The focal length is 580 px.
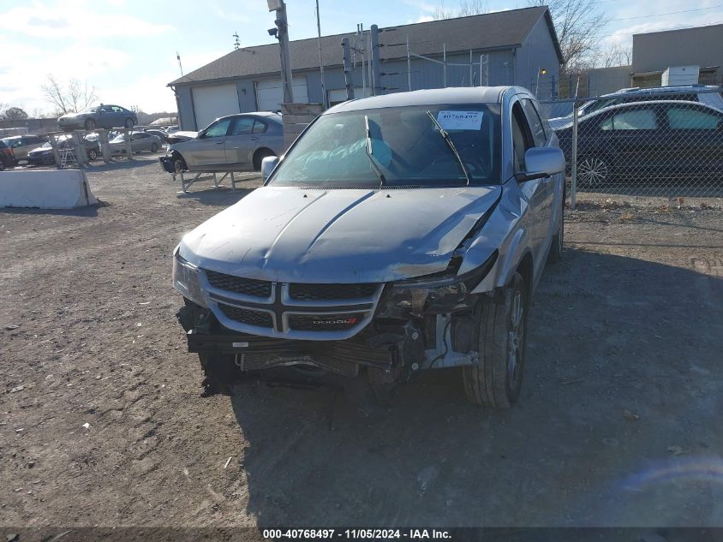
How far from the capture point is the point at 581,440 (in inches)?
126

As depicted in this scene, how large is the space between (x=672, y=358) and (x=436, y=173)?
2115mm

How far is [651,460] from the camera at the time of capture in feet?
9.86

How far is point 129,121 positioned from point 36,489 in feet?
124

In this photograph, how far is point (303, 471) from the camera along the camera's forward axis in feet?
10.1

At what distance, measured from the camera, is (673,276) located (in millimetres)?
5889

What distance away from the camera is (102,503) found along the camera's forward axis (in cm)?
294

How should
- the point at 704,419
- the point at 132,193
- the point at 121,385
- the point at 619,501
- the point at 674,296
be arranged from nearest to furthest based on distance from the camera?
the point at 619,501 → the point at 704,419 → the point at 121,385 → the point at 674,296 → the point at 132,193

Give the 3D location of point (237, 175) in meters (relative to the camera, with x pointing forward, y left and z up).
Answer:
(17.97, 3.82, 2.93)

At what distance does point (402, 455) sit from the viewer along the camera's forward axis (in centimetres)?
318

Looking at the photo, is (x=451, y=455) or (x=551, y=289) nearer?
(x=451, y=455)

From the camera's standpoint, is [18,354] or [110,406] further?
[18,354]

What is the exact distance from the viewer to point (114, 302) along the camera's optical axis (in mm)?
6049

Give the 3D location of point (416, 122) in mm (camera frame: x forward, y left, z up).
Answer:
(4211, -400, 1072)

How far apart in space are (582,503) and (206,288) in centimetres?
216

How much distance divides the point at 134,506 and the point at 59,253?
21.8ft

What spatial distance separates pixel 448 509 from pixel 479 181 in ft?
6.59

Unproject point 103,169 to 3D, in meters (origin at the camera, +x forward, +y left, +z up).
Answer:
(23.35, 10.36, 4.06)

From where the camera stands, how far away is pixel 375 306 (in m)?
2.79

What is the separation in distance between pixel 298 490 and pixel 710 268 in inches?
203

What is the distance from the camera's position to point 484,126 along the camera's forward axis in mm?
4075

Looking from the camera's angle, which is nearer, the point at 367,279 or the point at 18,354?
the point at 367,279

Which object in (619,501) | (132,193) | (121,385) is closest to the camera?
(619,501)
